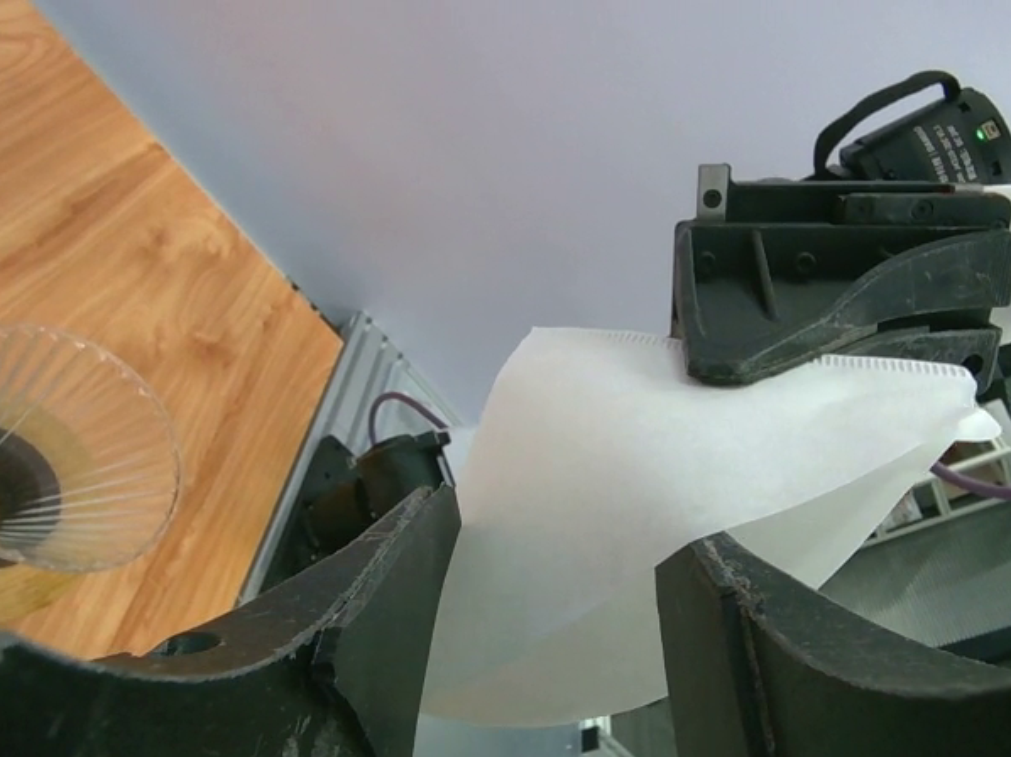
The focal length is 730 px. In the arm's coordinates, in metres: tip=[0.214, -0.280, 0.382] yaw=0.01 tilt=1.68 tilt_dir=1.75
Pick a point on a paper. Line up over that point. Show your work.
Paper: pixel (631, 460)
Spot straight below the gripper: (491, 522)
Offset right in the image ≈ 0.004 m
Offset up in the image ≈ 0.004 m
Image right, in the arm's axes = (cos(yaw), sin(yaw)) = (cos(0.01), sin(0.01)) = (1.000, 0.010)
Image up, in the arm's axes = (-sin(yaw), cos(yaw)) = (-0.010, 1.000)
Move = offset right * image right + offset up * image up = 0.004 * (1.000, 0.010) + 0.004 * (-0.010, 1.000) = (0.004, 0.004) m
Target = tip + move = (0.214, -0.280) + (0.004, 0.004) = (0.218, -0.276) m
Distance to move = sqrt(0.004^2 + 0.004^2) = 0.006 m
Lined up before the move (within 0.02 m)? 0.006 < 0.02, so yes
